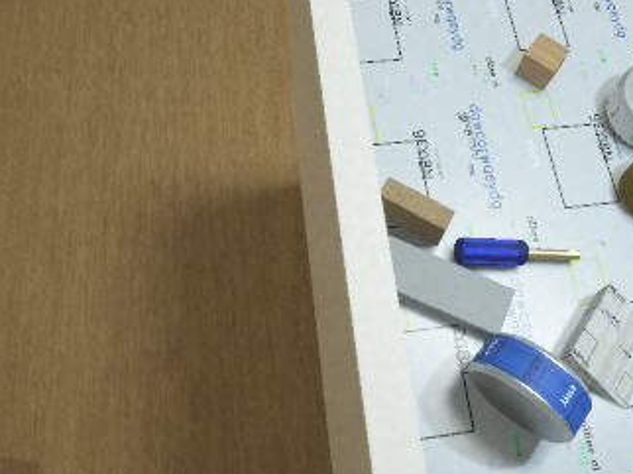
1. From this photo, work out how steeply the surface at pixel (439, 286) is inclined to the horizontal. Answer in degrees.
0 degrees
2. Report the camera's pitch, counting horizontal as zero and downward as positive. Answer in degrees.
69 degrees
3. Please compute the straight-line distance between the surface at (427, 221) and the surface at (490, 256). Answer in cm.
6 cm
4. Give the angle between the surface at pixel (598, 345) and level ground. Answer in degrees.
28 degrees
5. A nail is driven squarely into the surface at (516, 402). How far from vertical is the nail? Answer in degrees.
89 degrees
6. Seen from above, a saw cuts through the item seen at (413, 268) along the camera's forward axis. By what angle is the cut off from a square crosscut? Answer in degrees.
25 degrees
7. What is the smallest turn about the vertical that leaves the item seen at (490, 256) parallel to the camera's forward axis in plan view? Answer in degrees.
85 degrees
